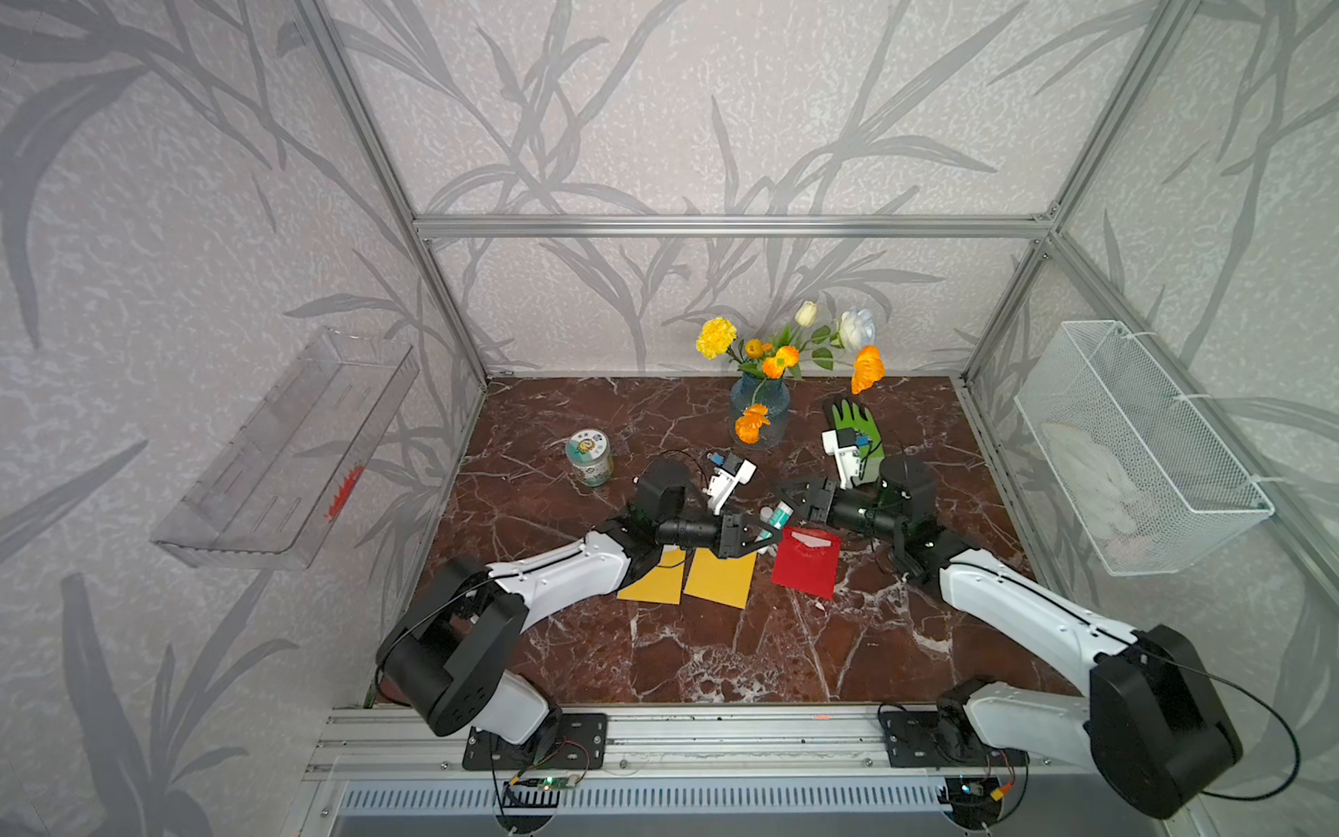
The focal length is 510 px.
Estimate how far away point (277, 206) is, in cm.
68.6
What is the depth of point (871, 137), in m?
0.869
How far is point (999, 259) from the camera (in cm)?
104.4
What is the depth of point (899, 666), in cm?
82.2
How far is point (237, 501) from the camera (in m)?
0.629
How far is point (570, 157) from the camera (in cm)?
88.8
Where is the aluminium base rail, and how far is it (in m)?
(339, 741), 0.762 m
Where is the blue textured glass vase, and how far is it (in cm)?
(773, 393), 101.4 cm
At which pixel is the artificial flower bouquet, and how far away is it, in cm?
(853, 342), 83.2 cm
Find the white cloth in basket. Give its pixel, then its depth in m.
(1092, 478), 0.783 m
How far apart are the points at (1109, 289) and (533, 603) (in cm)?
98.2
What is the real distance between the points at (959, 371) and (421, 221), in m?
1.223
